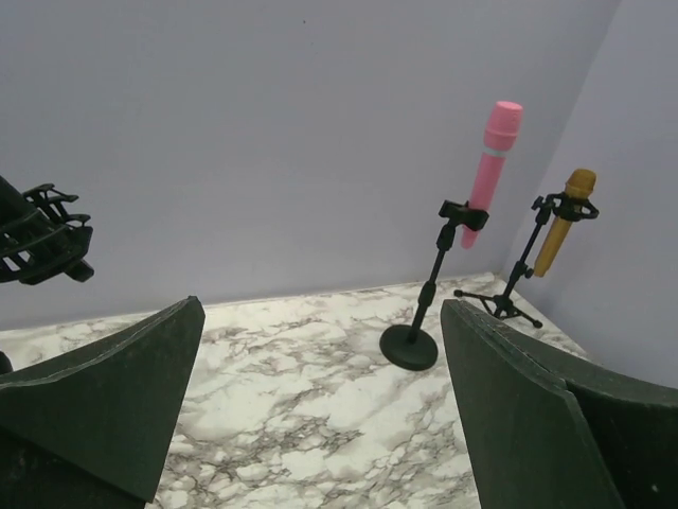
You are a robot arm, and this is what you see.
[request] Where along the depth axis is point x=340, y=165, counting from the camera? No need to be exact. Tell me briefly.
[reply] Point x=340, y=165 is at a depth of 29 inches.
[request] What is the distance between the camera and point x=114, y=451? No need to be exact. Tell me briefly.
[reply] Measured from the camera, point x=114, y=451 is 4 inches away.
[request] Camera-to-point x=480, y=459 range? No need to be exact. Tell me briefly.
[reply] Along the camera's viewing axis, point x=480, y=459 is 4 inches out.
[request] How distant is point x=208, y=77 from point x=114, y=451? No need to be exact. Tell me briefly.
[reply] The direct distance between point x=114, y=451 and point x=208, y=77 works out to 23 inches.
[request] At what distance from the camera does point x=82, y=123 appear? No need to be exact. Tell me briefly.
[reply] Point x=82, y=123 sits 22 inches from the camera.
